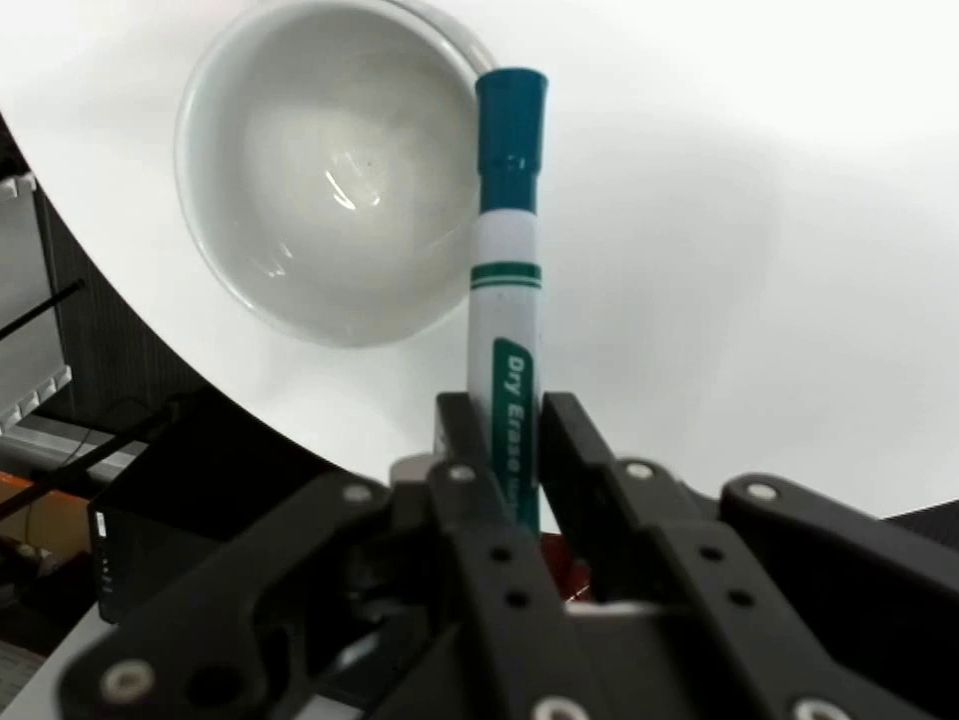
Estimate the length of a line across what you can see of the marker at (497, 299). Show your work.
Physical size ~ 1.6 cm
Endpoints: (470, 299), (538, 300)
Size in pixels = sqrt((538 - 470)**2 + (300 - 299)**2) = 68 px
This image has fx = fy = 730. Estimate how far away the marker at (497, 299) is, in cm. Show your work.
Distance from the camera = focal length * physical size / size in pixels = 730 * 1.6 / 68 = 17.2 cm
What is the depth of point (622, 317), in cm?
33.6
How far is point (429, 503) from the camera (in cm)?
12.1
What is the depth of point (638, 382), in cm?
34.8
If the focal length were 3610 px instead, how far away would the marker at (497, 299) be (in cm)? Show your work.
Distance from the camera = focal length * physical size / size in pixels = 3610 * 1.6 / 68 = 84.9 cm
